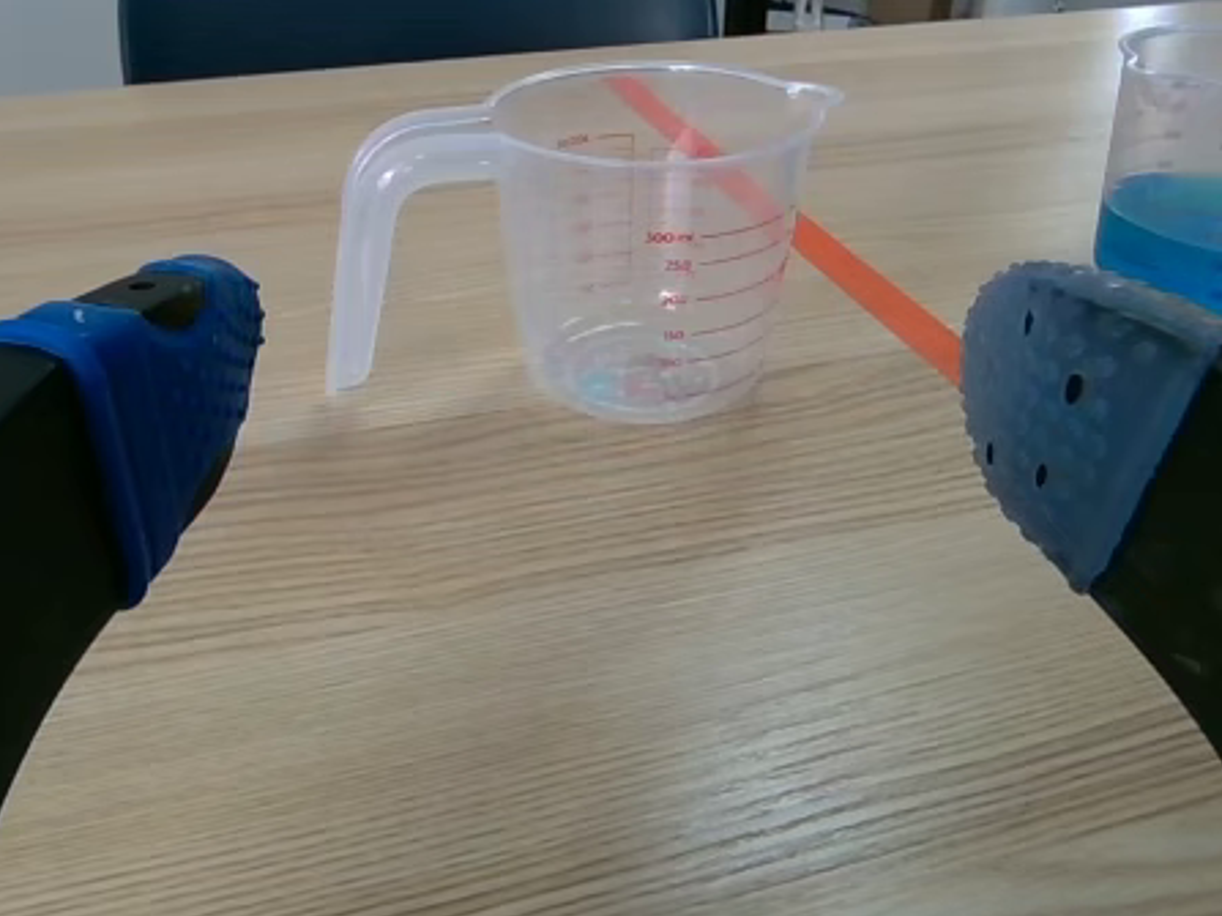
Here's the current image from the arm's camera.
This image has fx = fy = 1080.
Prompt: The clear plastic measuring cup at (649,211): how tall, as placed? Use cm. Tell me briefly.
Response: I'd say 8.8cm.

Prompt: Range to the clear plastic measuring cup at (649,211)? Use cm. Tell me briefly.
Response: Maybe 26.7cm.

